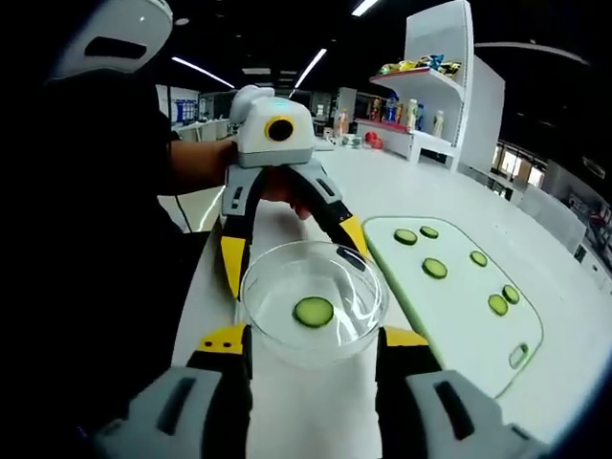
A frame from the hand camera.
Which would the camera see as farther away: pixel (264,74) or pixel (410,347)?
pixel (264,74)
Pixel (417,133) is less than 400 mm from camera, true? Write 1 for yes and 0 for no.
0
How much distance separates the camera from pixel (273,364)? (Unit: millimeters) Roughly is fine.
114
